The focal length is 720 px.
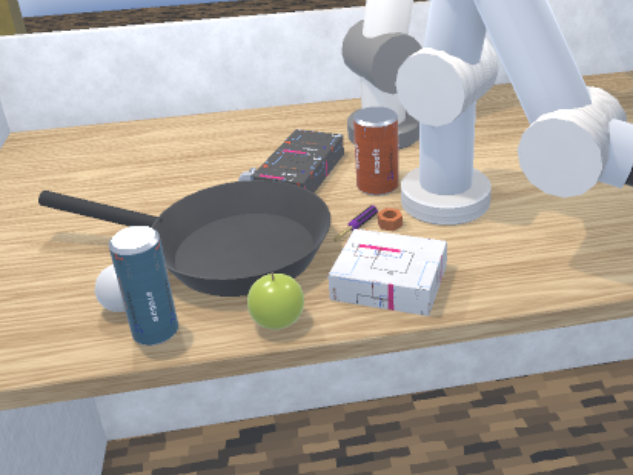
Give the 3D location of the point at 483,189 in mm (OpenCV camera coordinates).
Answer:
(240, -69, 1013)

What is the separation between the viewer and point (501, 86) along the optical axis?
1.411m

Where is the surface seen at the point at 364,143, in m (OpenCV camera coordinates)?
(0.072, -0.138, 1.043)

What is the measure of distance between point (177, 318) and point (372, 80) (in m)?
0.507

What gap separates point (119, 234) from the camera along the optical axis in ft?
2.624

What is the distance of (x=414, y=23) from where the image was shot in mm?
1337

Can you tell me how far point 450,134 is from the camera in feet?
3.130

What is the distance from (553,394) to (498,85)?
85.3cm

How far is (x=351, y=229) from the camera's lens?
1004 mm

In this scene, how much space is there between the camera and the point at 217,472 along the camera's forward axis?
5.673 feet

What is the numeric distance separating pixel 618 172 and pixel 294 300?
401 mm

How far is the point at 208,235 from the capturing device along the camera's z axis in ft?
3.360

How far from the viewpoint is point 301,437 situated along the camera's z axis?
1791 millimetres
